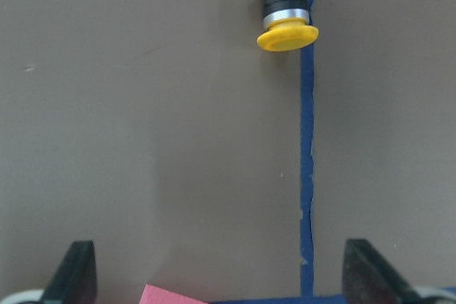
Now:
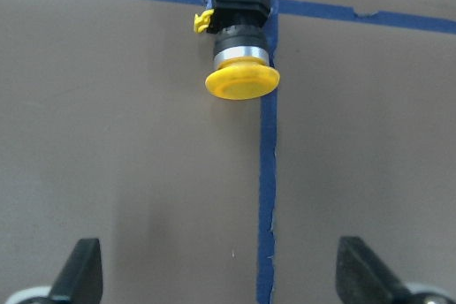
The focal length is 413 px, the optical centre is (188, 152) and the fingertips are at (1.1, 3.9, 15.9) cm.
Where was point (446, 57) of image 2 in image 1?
out of view
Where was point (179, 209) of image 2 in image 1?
[237, 145]
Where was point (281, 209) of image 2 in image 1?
[318, 139]
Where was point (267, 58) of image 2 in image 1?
[308, 17]
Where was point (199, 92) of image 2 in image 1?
[250, 46]
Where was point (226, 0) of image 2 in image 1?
out of view
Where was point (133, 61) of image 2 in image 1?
[195, 23]
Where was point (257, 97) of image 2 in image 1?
[298, 48]
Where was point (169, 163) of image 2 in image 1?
[227, 108]
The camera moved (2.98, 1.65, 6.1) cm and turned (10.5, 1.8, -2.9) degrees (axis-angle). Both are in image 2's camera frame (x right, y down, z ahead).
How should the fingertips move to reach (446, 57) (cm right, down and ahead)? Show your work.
Same point in image 1: out of view, so can't triangulate
Depth by eye ~ 26.2 cm
Right of the camera ~ 16.5 cm
Down from the camera ~ -6.1 cm
From the fingertips = (right, down, depth) - fingertips = (16.5, -6.1, 26.2) - (1.1, 3.9, 15.9) = (15.4, -10.0, 10.3) cm
If I closed now, would that point be between the fingertips? no
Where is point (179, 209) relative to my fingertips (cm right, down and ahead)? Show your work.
Same point in image 1: (237, 145)
Lens distortion: small
Without the rotation = (237, 145) rotated by (-10.5, -1.8, 2.9) degrees = (223, 223)
Shift in x = 223 - 179 = 44 px
Pixels from centre = 223 - 188 = 35 px
Depth = (focal length * move right - pixels from centre * move ahead) / shift = (413 * 2.98 - 35 * 6.1) / 44 = (1230.74 - 213.5) / 44 = 1017.24 / 44 = 23.1 cm
Right of the camera = (x - centre x) * depth / focal length = (179 - 188) * 23.1 / 413 = -0.5 cm
Down from the camera = (y - centre y) * depth / focal length = (209 - 152) * 23.1 / 413 = 3.2 cm
From the fingertips = (right, down, depth) - fingertips = (-0.5, 3.2, 23.1) - (1.1, 3.9, 15.9) = (-1.6, -0.7, 7.2) cm
If I closed now, would that point be between the fingertips? no
